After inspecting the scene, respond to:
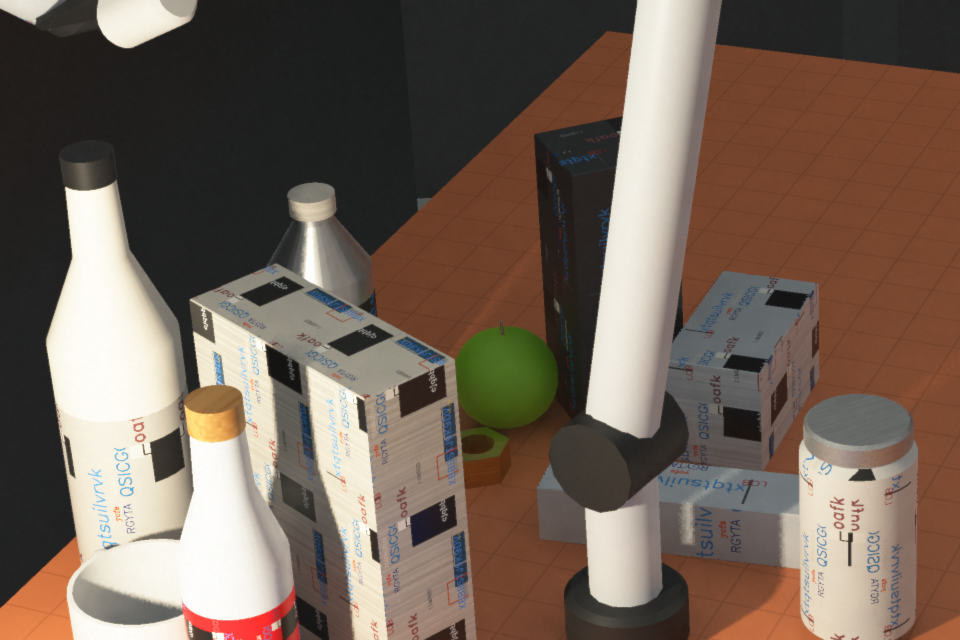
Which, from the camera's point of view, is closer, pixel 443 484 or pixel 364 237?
pixel 443 484

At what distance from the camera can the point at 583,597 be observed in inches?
62.20

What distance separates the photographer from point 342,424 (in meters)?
1.442

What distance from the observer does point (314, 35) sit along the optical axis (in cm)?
236.2

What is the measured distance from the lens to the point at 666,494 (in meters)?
1.664

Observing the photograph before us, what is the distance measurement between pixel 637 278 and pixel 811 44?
2.550 m

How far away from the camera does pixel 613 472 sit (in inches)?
59.49

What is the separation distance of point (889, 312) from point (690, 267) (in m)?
0.158

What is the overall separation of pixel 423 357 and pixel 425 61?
8.450 ft

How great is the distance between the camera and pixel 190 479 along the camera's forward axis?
5.275 ft

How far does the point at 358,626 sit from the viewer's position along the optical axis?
1.506 meters

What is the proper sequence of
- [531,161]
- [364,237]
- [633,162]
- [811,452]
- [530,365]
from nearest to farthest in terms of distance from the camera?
[633,162]
[811,452]
[530,365]
[531,161]
[364,237]

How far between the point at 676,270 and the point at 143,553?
1.155 feet

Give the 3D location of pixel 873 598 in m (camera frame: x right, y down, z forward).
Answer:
(0.222, 0.157, 1.555)

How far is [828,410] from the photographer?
154.8 centimetres

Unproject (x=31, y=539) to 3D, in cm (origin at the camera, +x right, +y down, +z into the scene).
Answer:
(-33.8, 16.5, 207.8)
